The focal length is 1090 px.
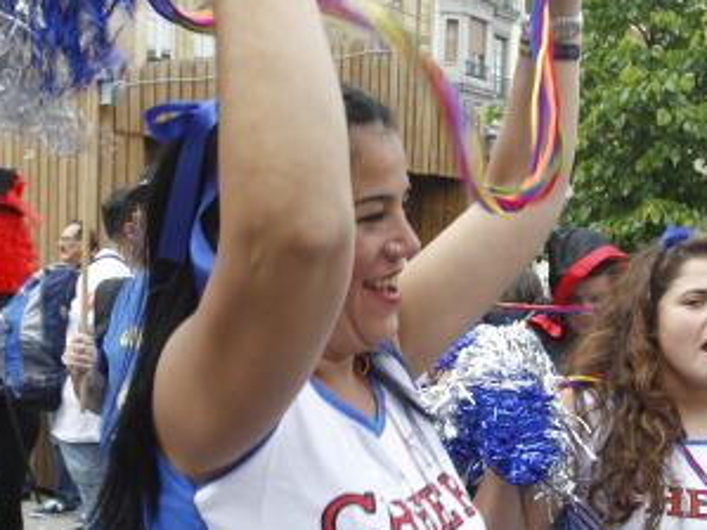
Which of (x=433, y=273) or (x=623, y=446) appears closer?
(x=433, y=273)

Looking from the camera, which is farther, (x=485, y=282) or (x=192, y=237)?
(x=485, y=282)

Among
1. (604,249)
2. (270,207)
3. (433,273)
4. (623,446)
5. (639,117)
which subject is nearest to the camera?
(270,207)

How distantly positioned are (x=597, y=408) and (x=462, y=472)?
19.9 inches

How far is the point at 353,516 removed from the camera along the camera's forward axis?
4.12 ft

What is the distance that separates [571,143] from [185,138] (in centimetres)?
65

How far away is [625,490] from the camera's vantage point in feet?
7.44

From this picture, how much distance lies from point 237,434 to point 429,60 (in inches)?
26.7

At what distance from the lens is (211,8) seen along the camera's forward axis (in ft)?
3.62

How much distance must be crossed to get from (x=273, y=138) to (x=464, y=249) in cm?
78

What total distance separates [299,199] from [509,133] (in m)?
0.80

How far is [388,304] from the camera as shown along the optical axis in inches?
54.1

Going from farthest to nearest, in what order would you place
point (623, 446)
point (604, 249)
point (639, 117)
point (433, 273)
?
point (639, 117) > point (604, 249) > point (623, 446) > point (433, 273)

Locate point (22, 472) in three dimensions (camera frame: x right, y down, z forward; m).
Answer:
(-1.51, 0.96, 5.10)

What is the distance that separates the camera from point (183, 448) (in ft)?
3.78

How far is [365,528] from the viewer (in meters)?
1.26

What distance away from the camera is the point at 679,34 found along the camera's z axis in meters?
14.5

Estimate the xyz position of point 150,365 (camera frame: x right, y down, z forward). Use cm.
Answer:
(-23, 12, 125)

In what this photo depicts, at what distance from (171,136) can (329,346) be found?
0.31m

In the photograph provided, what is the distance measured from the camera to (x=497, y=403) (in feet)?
6.78

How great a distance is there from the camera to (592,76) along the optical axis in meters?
15.0

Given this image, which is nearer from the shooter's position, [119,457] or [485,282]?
[119,457]

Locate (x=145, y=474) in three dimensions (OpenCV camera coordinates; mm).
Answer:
(-237, 241, 1259)
